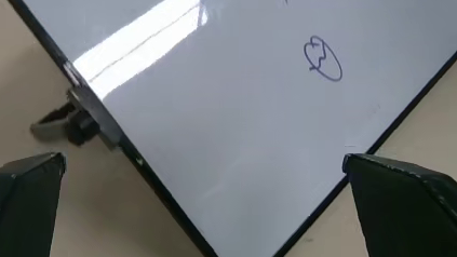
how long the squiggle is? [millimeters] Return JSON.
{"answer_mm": 31}

